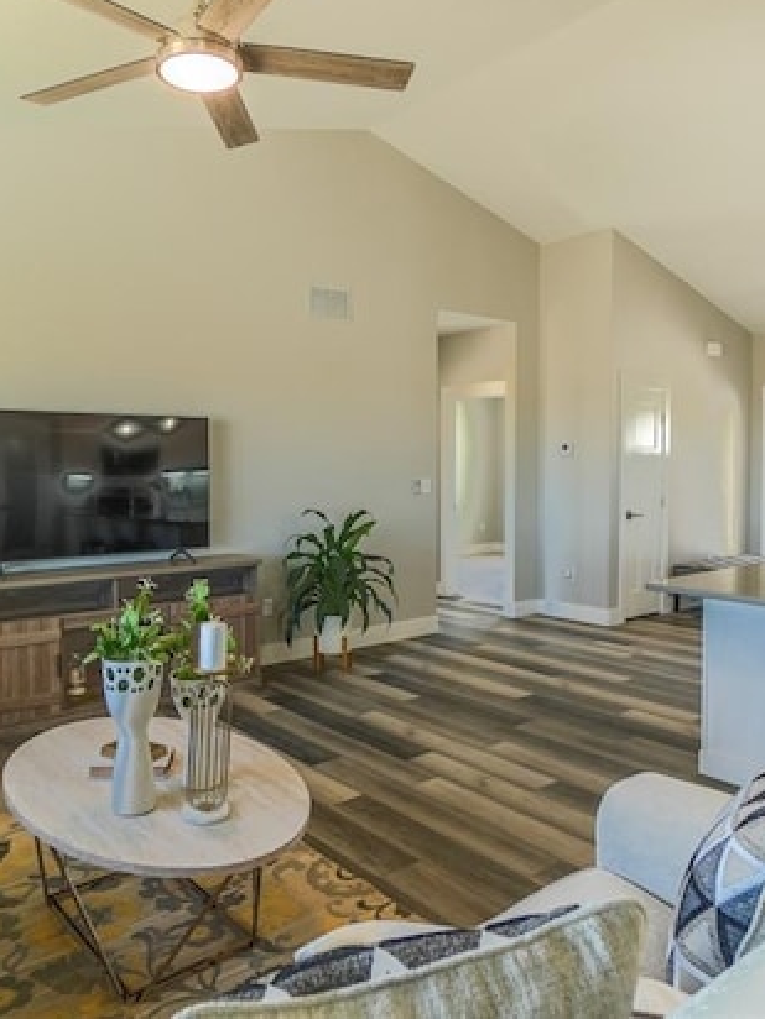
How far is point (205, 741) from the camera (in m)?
2.084
